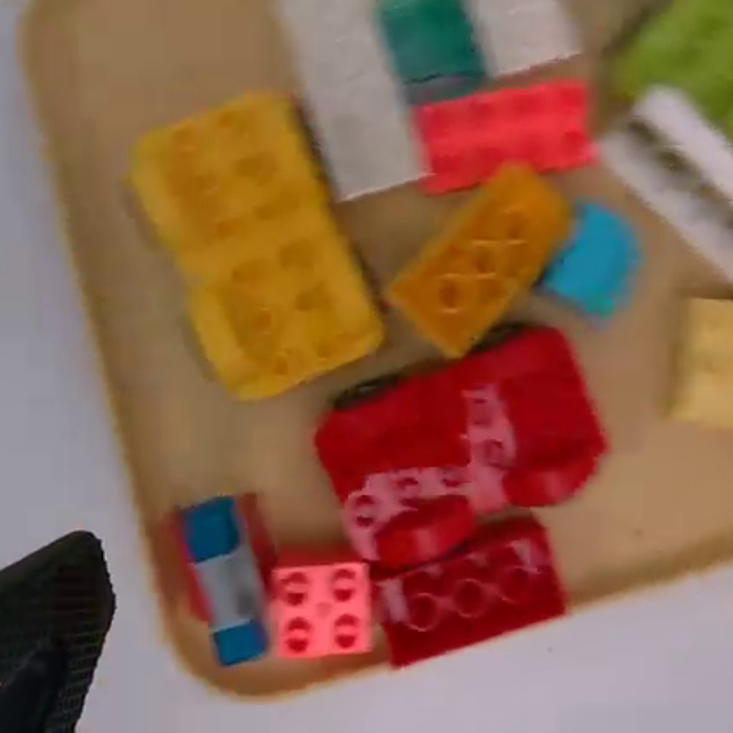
How far left/right must the TCP travel to sit in line with the white bar located at column 354, row 95, in millimeters?
28 mm to the left
Say whether the arm needs to shift left or right to align with the red block located at column 536, row 125.
right
Is moving up or moving down in the wrist cam view what aims the gripper at the red block located at column 536, row 125?
up
What is the up/down distance the TCP must travel in the tool frame to align with the white bar located at column 354, row 95, in millimeters?
39 mm up
Still short of the white bar located at column 354, row 95 after the jaws advance 93 mm straight ahead? (yes/no)
yes
How far must the jaws travel forward to reach the level of the red block located at column 536, row 125, in millimeters?
approximately 178 mm
